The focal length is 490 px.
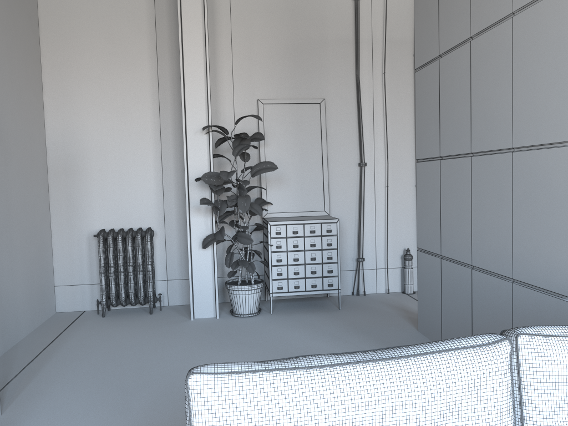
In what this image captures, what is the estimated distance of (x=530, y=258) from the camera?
2.91 metres

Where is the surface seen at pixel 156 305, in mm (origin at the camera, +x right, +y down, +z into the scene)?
(-1535, 1115, 5906)

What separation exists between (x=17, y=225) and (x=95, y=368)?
176cm

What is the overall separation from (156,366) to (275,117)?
3216mm

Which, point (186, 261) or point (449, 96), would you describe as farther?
point (186, 261)

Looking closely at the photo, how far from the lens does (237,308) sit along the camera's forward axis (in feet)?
17.4

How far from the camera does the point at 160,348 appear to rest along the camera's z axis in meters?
4.40

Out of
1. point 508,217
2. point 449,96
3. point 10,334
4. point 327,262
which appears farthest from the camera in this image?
point 327,262

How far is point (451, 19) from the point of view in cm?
377

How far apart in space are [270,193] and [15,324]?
297 centimetres

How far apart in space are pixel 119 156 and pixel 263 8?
2.44m

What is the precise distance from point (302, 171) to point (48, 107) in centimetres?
301

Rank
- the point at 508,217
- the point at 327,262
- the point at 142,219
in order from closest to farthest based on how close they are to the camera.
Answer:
the point at 508,217 → the point at 327,262 → the point at 142,219

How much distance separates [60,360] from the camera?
164 inches

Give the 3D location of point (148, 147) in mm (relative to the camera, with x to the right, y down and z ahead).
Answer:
(-1595, -773, 5786)

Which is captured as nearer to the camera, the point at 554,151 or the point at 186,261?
the point at 554,151

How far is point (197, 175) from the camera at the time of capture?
5244mm

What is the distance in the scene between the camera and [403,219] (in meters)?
6.24

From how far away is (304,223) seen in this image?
5389 mm

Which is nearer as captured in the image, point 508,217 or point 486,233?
point 508,217

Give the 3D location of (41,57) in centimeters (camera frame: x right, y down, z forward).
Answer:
(-275, -176, 558)

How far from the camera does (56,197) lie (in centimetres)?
569

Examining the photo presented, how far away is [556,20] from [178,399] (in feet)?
10.6
